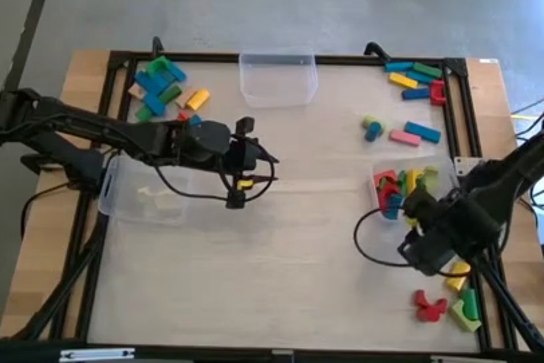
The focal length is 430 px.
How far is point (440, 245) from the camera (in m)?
0.69
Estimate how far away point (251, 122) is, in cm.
84.5
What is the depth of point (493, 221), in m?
0.64
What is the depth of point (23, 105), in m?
0.72
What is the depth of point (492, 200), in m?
0.65
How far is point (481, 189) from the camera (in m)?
0.66
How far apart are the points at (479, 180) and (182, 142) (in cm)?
62.8
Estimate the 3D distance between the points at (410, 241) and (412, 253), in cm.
9.5
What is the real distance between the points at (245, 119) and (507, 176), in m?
0.47
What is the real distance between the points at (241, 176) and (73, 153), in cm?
35.1
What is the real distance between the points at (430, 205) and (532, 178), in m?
0.20
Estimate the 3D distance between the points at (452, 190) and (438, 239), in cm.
17.2
